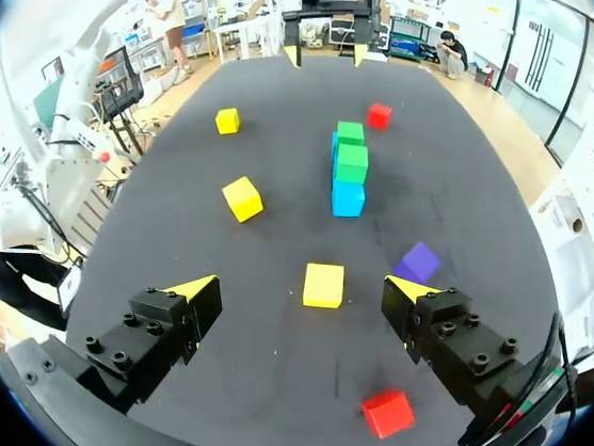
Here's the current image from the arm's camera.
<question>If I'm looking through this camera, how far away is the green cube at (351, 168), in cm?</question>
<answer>21.4 cm</answer>
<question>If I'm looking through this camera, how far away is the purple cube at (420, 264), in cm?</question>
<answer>17.6 cm</answer>
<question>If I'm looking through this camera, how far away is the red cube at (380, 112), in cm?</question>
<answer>33.2 cm</answer>
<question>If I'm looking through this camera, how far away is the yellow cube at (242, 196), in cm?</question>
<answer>22.2 cm</answer>
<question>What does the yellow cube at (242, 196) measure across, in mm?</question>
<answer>33 mm</answer>
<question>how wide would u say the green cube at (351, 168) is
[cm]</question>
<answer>3.0 cm</answer>
